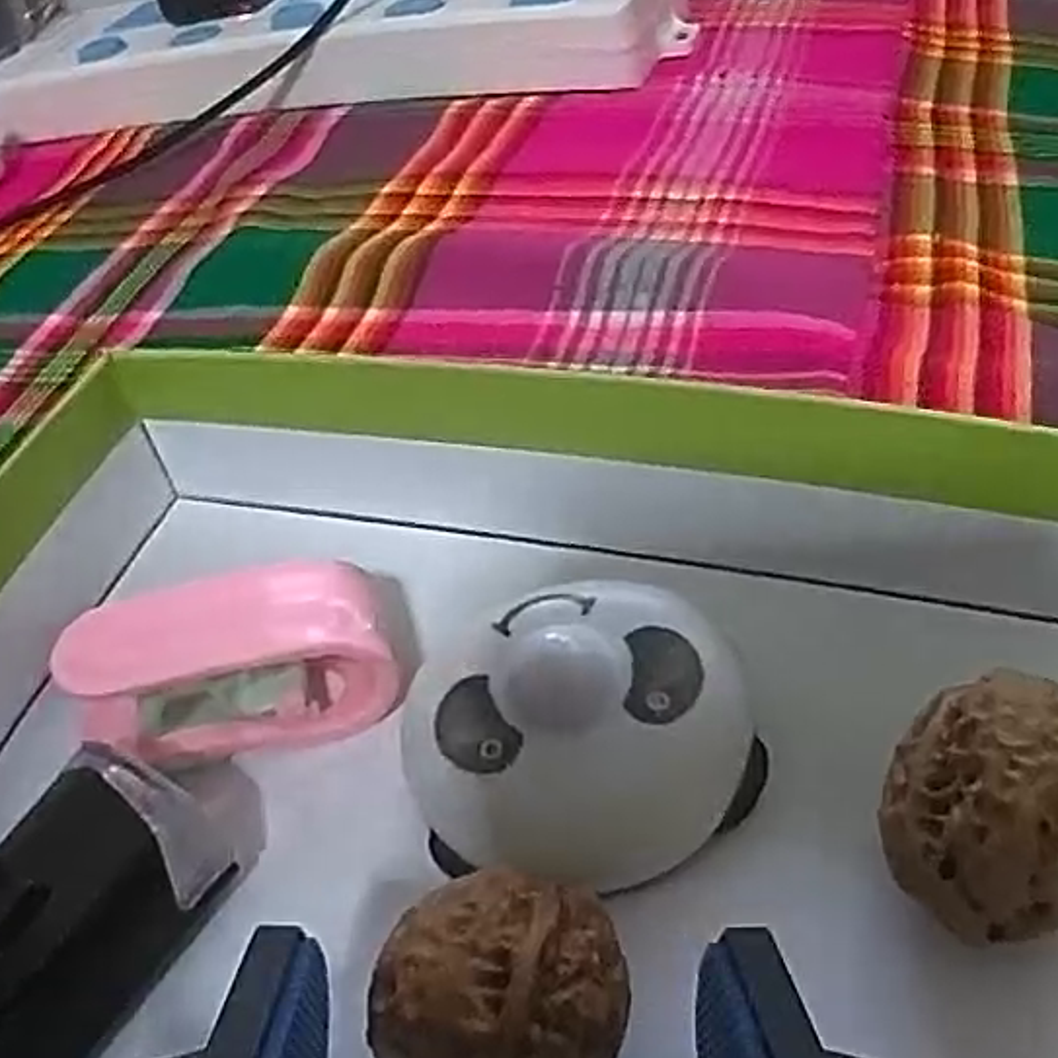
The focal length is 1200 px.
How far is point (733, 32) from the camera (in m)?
0.326
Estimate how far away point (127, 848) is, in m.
0.145
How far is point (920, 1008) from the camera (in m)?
0.131
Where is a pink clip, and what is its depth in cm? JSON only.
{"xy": [265, 659], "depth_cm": 15.9}
